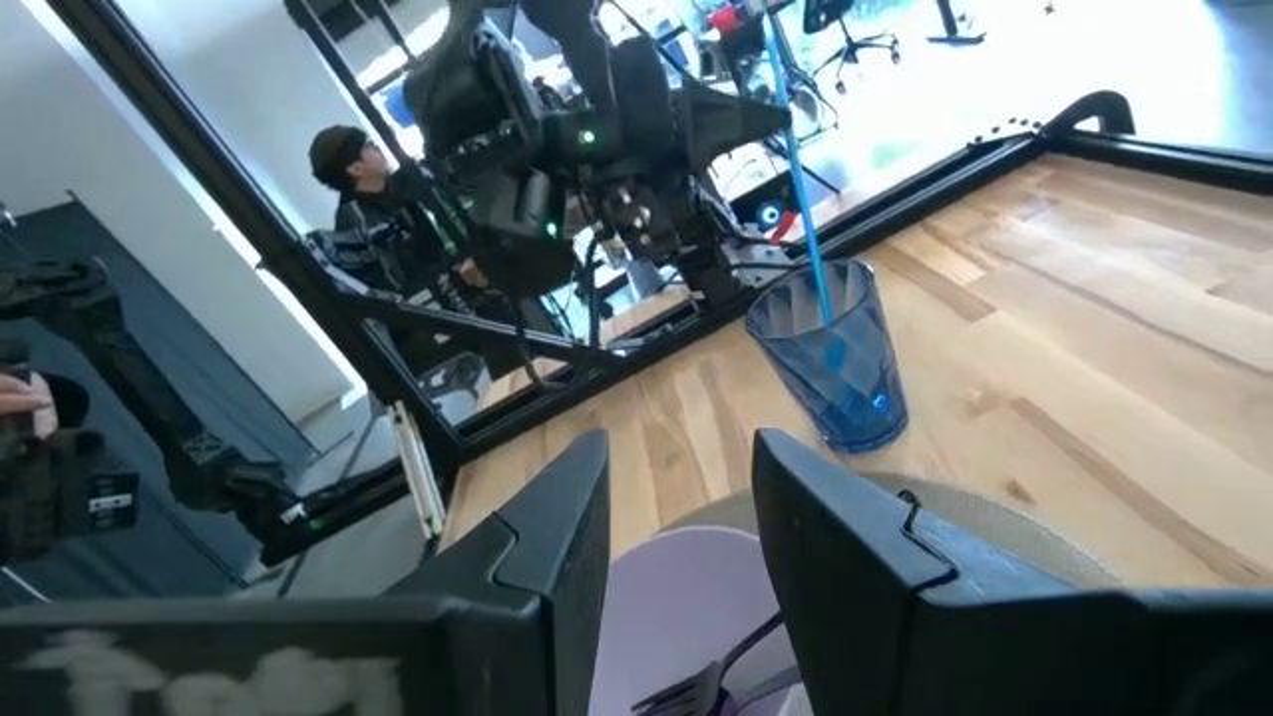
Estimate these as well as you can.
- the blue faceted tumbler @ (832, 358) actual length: 13 cm
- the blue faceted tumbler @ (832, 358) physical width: 7 cm
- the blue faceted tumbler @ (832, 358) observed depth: 41 cm
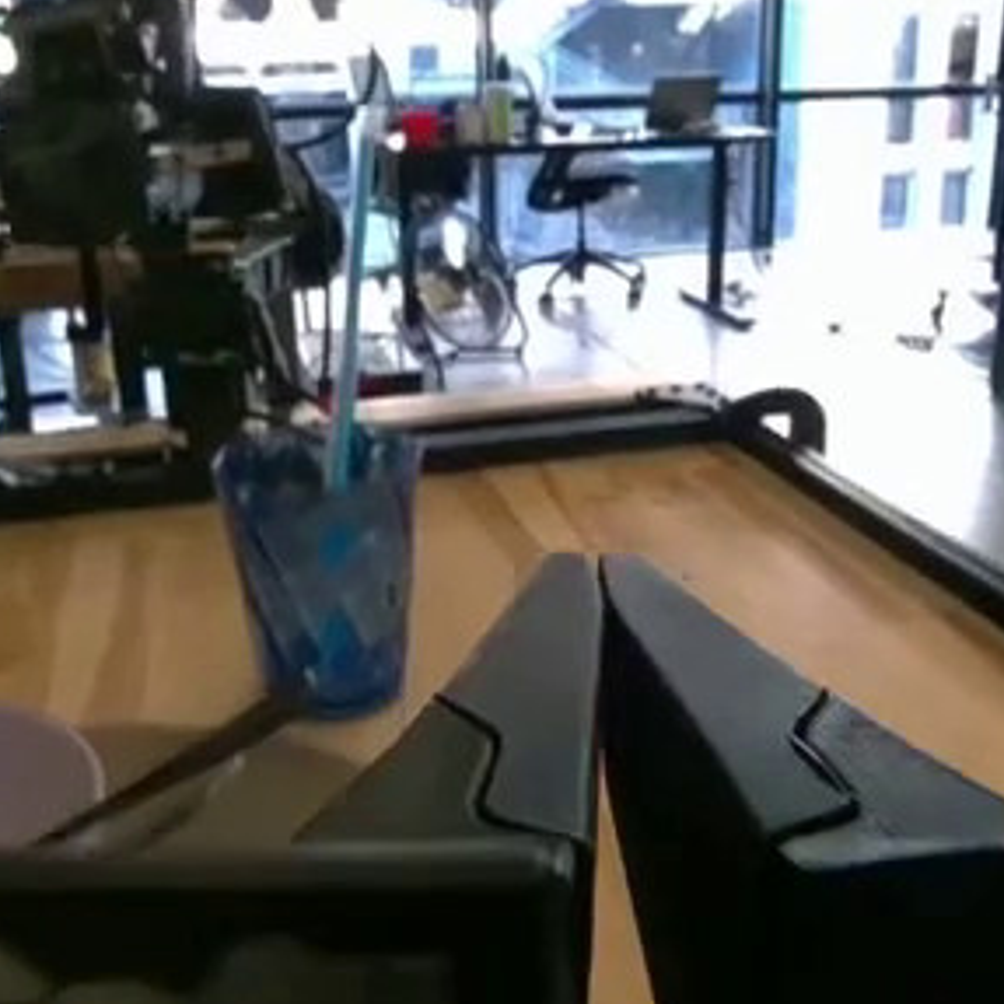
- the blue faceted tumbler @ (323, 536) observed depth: 46 cm
